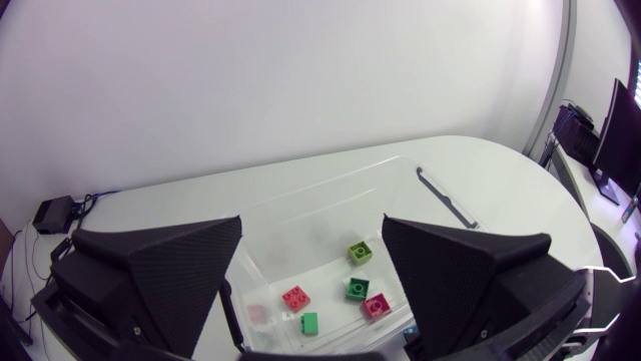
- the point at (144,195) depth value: 49 centimeters
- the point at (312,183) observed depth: 52 centimeters
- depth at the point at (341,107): 55 centimeters
